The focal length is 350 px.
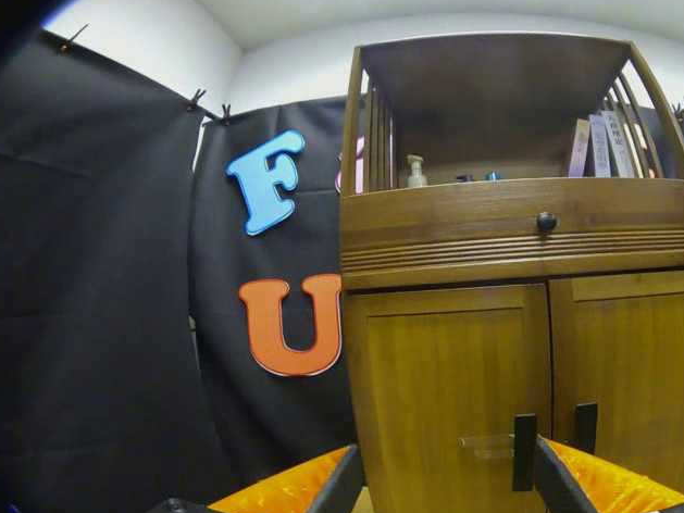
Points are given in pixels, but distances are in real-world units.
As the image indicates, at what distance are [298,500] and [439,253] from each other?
36.8cm

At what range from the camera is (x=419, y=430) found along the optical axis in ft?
1.324

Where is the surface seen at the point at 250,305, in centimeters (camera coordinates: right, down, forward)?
(-25.6, 14.4, 93.0)

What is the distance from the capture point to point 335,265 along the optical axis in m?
0.899

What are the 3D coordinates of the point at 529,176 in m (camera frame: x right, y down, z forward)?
(0.448, -0.242, 0.758)

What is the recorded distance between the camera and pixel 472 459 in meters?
0.373

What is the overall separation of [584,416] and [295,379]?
2.355 ft

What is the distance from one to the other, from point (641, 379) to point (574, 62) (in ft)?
2.262

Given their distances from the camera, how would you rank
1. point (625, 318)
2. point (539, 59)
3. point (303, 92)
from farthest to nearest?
point (303, 92), point (539, 59), point (625, 318)

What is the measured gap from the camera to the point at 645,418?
0.953ft

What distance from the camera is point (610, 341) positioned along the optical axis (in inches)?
12.91

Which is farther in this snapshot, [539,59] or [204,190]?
[204,190]

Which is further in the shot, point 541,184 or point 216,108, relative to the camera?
point 216,108

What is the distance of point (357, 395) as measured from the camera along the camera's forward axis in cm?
43.6

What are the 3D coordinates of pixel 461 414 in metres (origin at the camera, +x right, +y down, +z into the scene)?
(0.144, 0.233, 0.386)

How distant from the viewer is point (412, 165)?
76.1 centimetres

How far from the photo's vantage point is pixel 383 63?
0.617 metres

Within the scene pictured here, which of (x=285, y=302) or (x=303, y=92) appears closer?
(x=285, y=302)

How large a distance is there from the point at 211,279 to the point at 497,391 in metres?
0.820

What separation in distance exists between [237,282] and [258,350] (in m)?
0.217

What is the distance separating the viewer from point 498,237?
0.395 meters

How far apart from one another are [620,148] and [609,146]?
2.4 cm

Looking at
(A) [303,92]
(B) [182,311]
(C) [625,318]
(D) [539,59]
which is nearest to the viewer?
(C) [625,318]
